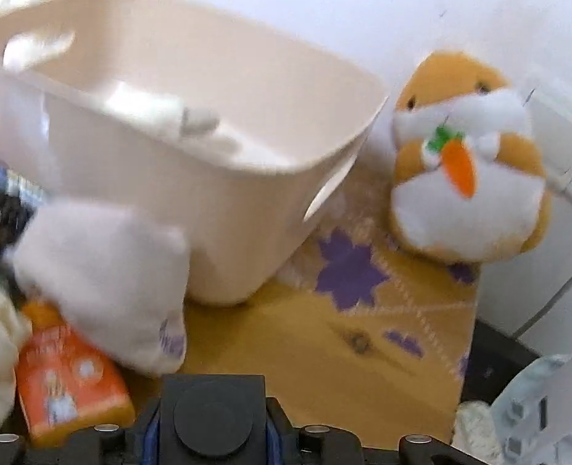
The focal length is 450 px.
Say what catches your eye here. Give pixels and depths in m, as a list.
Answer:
- beige plastic basket [216, 215]: 0.227 m
- pale cloth [112, 278]: 0.190 m
- orange hamster plush [463, 166]: 0.327 m
- orange jar [69, 382]: 0.188 m

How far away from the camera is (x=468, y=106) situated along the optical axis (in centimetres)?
32.2

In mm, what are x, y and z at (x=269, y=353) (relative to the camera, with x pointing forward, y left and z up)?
(278, 9, -75)

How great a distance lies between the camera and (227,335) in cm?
28.0

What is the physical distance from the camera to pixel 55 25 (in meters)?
0.36

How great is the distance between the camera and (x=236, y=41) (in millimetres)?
388

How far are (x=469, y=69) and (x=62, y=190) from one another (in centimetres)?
32.0

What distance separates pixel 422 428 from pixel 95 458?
25.0 centimetres

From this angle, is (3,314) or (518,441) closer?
(3,314)

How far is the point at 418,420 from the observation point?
274 mm

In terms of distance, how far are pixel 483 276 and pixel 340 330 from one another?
22.8cm

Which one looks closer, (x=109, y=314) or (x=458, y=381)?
(x=109, y=314)

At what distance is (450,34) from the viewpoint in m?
0.37

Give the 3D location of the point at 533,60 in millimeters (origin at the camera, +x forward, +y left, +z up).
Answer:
(349, -224, 159)

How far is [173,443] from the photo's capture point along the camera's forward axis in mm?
103

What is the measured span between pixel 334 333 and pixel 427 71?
22.2 centimetres

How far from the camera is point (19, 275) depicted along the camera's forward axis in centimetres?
20.0
